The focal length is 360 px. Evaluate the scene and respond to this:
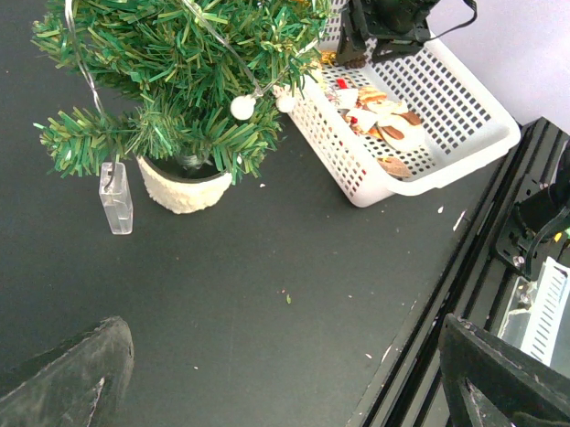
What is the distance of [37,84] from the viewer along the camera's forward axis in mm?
408

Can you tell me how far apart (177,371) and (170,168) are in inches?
7.31

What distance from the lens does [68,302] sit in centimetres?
30.8

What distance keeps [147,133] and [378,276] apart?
29.8 cm

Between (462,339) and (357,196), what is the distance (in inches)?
13.89

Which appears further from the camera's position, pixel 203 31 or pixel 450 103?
pixel 450 103

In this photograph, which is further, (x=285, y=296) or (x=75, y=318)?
(x=285, y=296)

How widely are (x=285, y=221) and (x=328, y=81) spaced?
26.3 centimetres

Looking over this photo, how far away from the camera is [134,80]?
198mm

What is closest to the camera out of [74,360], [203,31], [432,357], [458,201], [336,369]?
[74,360]

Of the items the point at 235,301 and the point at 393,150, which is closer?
the point at 235,301

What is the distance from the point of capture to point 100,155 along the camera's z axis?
9.40 inches

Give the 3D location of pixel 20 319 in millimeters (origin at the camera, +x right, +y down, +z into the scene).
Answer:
(-218, 87, 292)

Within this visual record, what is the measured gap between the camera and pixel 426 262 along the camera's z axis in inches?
17.34

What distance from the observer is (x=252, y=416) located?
12.03 inches

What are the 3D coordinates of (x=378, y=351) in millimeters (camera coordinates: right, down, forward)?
(96, 142, 367)

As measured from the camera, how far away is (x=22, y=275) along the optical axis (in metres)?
0.308

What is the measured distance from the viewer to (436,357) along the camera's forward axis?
38.1 centimetres

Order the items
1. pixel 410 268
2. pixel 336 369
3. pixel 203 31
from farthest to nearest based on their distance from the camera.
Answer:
pixel 410 268 → pixel 336 369 → pixel 203 31

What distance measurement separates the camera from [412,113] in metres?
0.545

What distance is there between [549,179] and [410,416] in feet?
1.599

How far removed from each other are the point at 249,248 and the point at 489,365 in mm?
321

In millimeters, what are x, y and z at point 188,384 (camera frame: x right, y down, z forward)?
(-83, 146, 303)
